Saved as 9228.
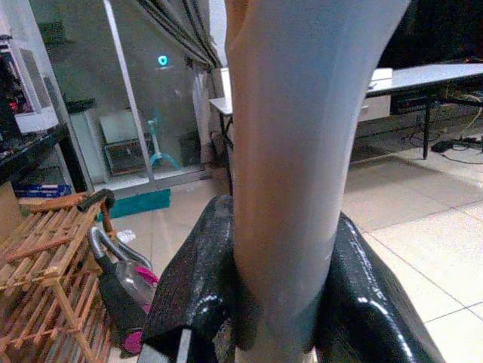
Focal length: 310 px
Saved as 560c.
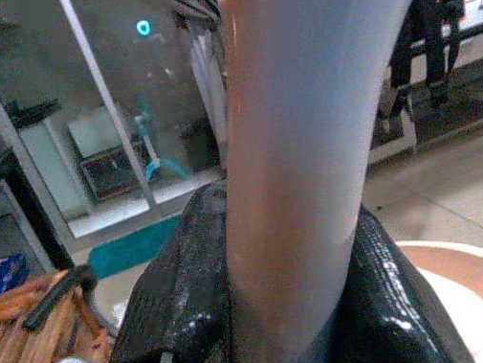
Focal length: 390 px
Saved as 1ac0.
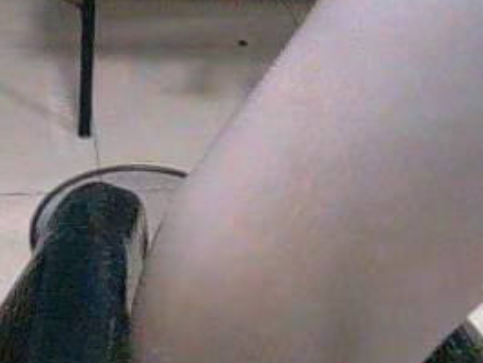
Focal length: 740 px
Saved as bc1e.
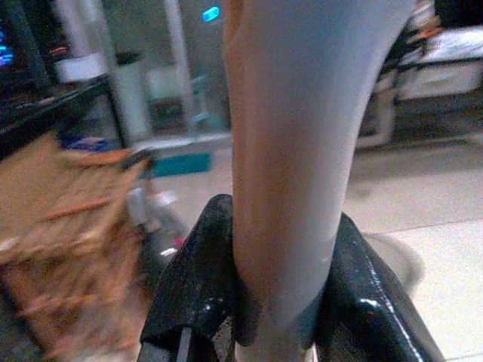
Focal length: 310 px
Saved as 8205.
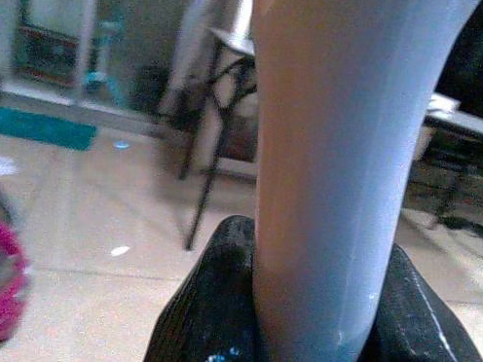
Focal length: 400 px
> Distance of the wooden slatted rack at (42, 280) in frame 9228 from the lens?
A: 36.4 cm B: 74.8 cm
B
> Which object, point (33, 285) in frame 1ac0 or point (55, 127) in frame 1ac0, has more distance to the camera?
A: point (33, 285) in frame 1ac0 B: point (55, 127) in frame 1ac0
B
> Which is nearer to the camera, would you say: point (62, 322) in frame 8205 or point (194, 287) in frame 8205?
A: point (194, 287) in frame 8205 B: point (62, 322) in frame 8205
A
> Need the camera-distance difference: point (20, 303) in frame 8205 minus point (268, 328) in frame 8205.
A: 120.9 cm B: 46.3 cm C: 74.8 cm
C
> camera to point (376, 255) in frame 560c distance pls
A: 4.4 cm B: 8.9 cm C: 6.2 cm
C
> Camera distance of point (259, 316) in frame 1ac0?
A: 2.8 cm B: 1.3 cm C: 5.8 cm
C
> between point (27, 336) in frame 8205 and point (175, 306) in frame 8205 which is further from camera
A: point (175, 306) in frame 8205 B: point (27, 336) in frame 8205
B
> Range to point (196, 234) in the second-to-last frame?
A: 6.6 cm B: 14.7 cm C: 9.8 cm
A
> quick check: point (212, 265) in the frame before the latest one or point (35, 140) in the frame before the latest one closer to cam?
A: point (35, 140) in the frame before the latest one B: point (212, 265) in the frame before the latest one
B
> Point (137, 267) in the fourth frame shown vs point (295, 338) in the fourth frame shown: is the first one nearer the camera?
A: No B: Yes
A
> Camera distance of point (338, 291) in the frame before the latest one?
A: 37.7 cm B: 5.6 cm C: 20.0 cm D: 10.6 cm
B
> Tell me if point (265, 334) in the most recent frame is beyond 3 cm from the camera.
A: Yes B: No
A
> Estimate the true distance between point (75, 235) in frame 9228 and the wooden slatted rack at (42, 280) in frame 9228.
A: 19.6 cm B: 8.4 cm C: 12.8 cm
A
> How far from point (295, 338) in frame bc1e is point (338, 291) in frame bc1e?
1.7 cm
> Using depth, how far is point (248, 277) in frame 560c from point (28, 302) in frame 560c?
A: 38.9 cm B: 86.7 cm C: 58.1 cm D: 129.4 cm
B
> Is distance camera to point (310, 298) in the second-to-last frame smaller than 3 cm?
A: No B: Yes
A
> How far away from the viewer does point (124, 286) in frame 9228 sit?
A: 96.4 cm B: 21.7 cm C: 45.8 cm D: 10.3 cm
A
